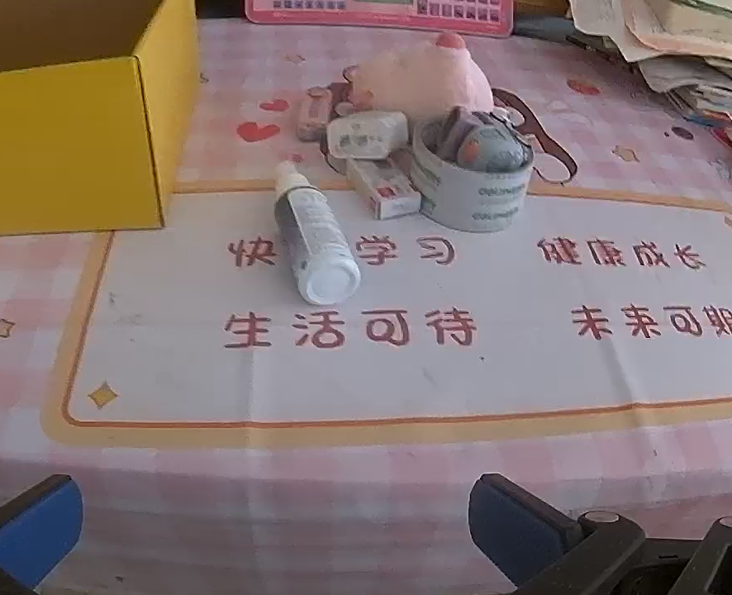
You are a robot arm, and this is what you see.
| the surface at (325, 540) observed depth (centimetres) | 28.4 |
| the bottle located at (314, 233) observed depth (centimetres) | 33.3 |
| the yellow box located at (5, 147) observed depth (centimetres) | 31.7 |
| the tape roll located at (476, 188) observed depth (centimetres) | 38.1 |
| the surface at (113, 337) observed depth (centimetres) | 31.0 |
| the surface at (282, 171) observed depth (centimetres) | 39.6 |
